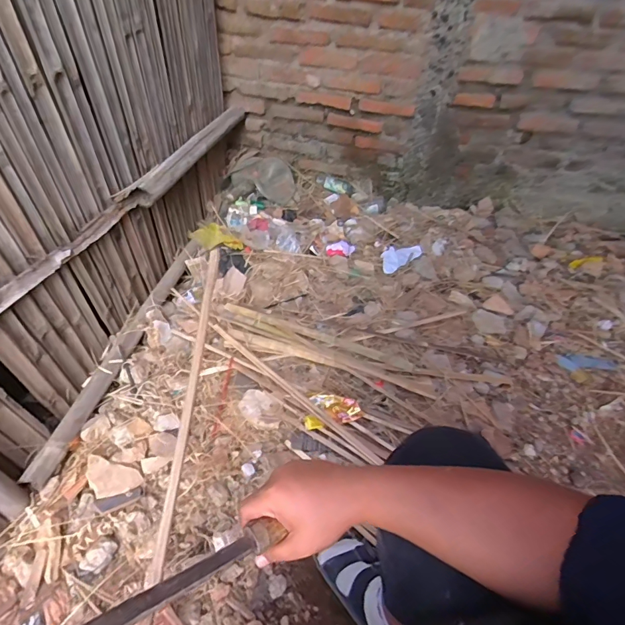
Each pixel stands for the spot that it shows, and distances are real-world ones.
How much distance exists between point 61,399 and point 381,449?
71.9 cm

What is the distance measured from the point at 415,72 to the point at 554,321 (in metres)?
0.982

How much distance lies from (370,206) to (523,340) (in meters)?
0.761

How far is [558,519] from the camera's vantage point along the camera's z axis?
0.354 metres

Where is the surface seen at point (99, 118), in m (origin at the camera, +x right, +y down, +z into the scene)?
(-0.472, -0.429, 0.881)

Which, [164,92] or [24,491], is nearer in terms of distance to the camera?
[24,491]

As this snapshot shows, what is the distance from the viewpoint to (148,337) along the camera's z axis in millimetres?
1047

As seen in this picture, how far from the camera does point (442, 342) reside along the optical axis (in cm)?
115.3

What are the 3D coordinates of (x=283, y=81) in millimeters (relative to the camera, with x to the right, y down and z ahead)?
(-110, -881, 1522)

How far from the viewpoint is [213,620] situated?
694mm

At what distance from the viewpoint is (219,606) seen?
0.707m

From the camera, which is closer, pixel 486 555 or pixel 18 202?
pixel 486 555

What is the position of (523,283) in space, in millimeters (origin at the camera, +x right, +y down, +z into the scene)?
(704, -96, 1327)

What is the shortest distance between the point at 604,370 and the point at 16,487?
4.751ft

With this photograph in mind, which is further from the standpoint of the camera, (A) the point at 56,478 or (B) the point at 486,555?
(A) the point at 56,478

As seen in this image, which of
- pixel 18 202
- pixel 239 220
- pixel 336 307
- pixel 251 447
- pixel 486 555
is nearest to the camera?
pixel 486 555

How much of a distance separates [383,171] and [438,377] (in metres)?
0.939

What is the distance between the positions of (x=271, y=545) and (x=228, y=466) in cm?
52.1

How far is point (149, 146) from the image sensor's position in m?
1.078

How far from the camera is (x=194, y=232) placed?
1380 millimetres

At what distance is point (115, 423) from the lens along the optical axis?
34.35 inches

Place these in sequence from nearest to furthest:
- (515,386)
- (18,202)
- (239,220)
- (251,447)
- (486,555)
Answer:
(486,555), (18,202), (251,447), (515,386), (239,220)

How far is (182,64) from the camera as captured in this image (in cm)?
117.7
